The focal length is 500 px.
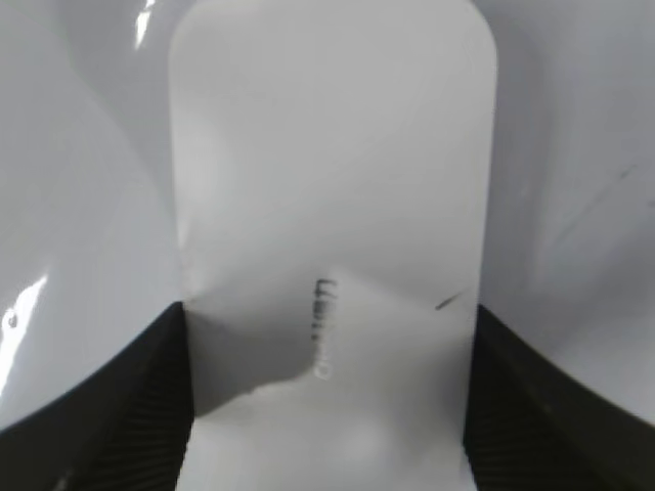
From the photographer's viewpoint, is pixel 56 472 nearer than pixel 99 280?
Yes

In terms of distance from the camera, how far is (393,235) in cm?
9.7

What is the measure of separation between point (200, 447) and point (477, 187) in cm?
8.2

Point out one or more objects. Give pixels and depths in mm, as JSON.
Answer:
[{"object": "eraser", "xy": [328, 153], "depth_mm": 95}]

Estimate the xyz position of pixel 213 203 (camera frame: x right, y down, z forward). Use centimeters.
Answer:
(-2.3, -0.5, 9.9)

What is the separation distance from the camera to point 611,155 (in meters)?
0.113

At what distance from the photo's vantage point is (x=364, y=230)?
97 mm

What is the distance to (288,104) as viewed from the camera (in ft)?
0.307

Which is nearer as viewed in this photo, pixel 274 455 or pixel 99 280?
pixel 274 455

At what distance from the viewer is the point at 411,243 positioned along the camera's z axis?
9.7 cm

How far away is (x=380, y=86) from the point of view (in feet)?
0.299

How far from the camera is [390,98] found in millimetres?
92

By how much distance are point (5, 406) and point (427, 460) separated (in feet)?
0.456

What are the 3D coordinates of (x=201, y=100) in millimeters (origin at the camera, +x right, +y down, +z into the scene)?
(-24, -24, 95)

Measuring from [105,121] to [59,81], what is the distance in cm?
1.5

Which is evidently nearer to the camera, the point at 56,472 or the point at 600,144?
the point at 56,472

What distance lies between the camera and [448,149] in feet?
0.304

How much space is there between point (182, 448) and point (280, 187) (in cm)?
5.6
